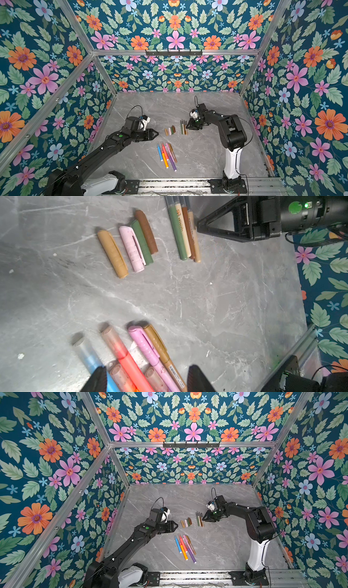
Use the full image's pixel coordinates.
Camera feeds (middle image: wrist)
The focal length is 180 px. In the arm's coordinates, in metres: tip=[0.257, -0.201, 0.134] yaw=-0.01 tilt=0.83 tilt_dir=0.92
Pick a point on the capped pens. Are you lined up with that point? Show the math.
Capped pens: pixel (138, 378)
Going straight down, the gripper lands at: (87, 343)
Error right in the picture ≈ 0.061 m
Error up in the picture ≈ -0.043 m
Picture right, in the arm's axes = (cos(yaw), sin(yaw)) = (cos(-0.01), sin(-0.01)) = (1.000, -0.010)
Picture up, in the arm's axes = (-sin(yaw), cos(yaw)) = (0.010, 1.000)
Move = error right × picture right + error up × picture up = 0.061 × (1.000, -0.010) + (-0.043) × (0.010, 1.000) = (0.061, -0.044) m
New position = tip + move = (0.257, -0.201) + (0.061, -0.044) = (0.318, -0.245) m
Length of the move = √(0.061² + (-0.044)²) = 0.075 m
Lined up (within 0.02 m)? 0.075 ≥ 0.02, so no
